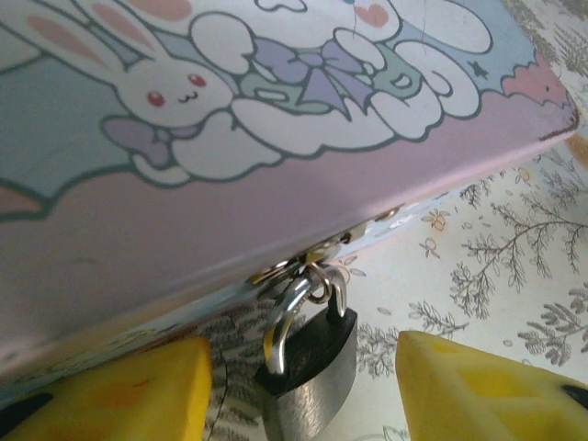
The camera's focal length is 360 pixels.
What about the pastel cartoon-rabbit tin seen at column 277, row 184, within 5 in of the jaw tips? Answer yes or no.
Yes.

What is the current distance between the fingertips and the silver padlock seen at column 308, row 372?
About 0.3 in.

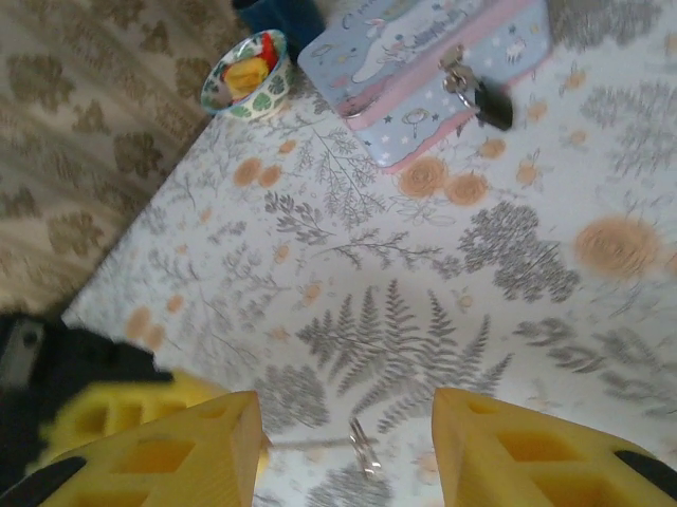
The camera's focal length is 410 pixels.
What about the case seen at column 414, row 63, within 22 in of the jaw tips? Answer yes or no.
Yes.

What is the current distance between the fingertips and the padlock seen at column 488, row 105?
About 11.2 in.

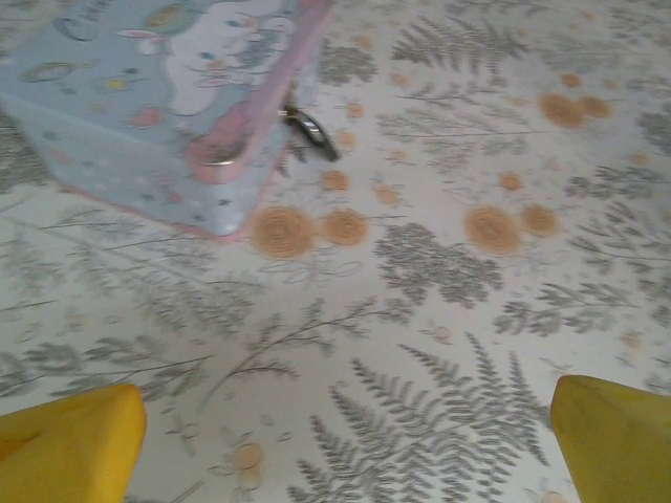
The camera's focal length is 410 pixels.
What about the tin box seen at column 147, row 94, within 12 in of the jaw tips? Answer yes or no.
Yes.

